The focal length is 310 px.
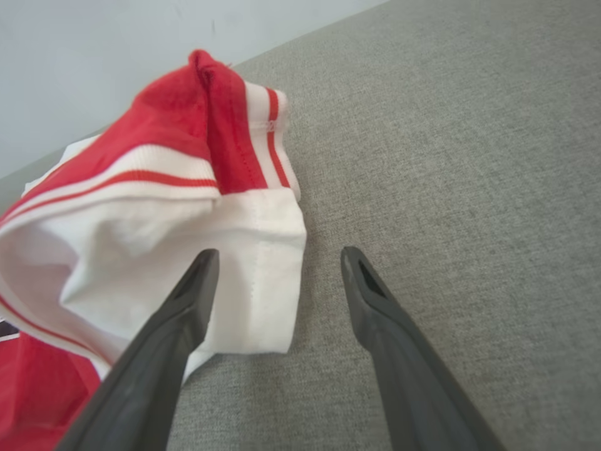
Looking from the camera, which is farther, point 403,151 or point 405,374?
point 403,151

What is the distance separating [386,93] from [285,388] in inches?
6.06

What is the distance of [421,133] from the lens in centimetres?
14.7

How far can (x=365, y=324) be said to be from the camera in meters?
0.078

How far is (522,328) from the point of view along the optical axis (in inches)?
3.78

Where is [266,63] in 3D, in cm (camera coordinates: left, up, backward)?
(2.7, 12.7, -23.9)

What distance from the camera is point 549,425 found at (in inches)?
3.29

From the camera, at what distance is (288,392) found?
0.336 feet

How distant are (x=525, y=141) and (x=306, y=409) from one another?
136 millimetres

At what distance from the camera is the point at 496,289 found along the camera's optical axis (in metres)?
0.103

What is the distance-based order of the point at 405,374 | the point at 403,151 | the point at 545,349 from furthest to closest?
the point at 403,151
the point at 545,349
the point at 405,374

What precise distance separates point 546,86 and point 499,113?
0.096 ft

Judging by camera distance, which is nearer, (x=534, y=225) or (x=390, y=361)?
(x=390, y=361)

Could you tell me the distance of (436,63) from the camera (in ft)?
0.579

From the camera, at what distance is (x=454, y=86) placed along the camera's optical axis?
161 mm

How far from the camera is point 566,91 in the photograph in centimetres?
14.0

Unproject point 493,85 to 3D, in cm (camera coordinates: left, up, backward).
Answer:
(-9.7, 7.0, -15.4)

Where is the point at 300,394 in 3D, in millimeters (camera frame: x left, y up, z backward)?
(0, -56, -101)

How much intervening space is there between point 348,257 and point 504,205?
0.068m

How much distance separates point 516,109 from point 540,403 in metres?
0.121

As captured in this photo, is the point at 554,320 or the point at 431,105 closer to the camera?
the point at 554,320

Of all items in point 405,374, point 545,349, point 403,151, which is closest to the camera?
point 405,374
